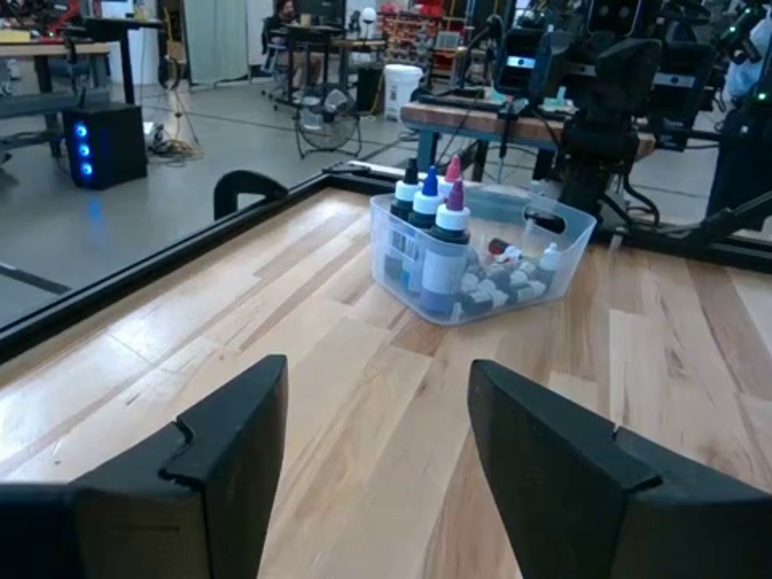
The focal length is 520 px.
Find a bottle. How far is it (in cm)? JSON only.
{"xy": [446, 256], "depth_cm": 44.5}
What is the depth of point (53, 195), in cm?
298.1
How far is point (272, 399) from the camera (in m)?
0.09
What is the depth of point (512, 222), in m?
0.69
